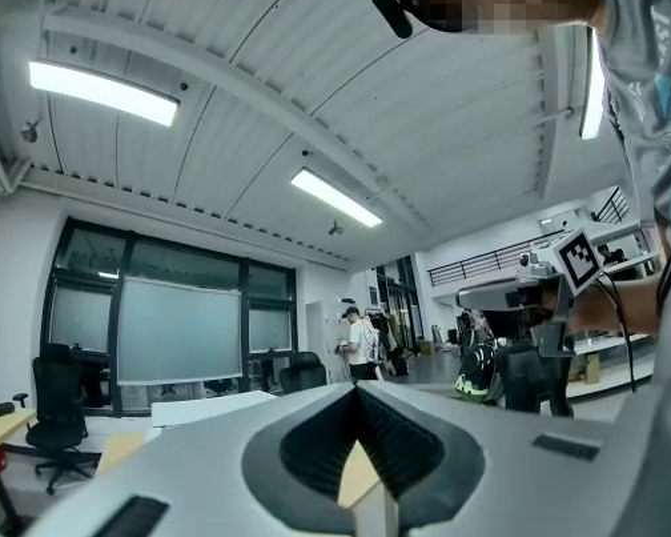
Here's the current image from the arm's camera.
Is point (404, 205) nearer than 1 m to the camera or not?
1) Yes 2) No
2
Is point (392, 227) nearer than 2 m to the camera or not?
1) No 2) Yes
1
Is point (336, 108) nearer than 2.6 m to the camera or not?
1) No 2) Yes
2
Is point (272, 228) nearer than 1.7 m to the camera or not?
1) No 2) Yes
1
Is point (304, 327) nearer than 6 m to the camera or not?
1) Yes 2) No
1
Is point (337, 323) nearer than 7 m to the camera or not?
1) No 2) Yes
2
